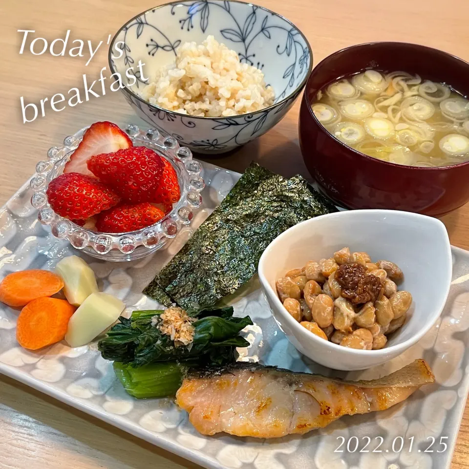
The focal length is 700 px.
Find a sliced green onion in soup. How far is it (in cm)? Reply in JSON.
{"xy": [348, 132], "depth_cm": 40.8}
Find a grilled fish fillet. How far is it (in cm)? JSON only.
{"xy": [287, 398], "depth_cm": 33.1}
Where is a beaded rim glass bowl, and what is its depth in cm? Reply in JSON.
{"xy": [132, 238], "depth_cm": 37.2}
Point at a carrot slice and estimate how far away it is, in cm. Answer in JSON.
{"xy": [43, 322], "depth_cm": 35.1}
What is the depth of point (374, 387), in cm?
33.3
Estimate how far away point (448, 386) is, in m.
0.34
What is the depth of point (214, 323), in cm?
34.3
